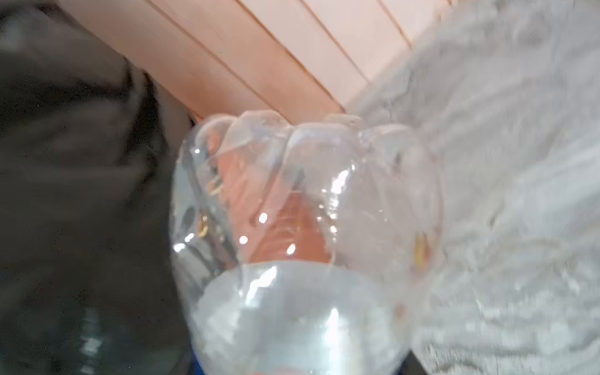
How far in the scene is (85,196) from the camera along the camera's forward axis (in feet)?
0.56

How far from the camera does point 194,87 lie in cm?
46.2

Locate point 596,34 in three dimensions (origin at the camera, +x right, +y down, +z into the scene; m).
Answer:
(0.262, -0.127, 0.325)

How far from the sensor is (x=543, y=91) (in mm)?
338

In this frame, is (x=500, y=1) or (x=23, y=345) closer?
(x=23, y=345)

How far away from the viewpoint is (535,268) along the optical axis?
29.3cm

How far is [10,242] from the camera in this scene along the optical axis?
0.446 ft

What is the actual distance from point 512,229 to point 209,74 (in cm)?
36.2

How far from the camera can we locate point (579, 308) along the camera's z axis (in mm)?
268

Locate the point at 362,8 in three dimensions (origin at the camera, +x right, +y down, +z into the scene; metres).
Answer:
(0.076, -0.210, 0.450)

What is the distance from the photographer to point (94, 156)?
0.20 metres

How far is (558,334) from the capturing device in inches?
10.65

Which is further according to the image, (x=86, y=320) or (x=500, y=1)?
(x=500, y=1)

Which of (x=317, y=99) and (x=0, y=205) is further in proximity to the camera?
(x=317, y=99)

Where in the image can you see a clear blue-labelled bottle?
[307,277]

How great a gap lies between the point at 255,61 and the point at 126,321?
0.35 metres

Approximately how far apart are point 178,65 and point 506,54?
36.5cm

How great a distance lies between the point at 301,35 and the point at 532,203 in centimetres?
30.3
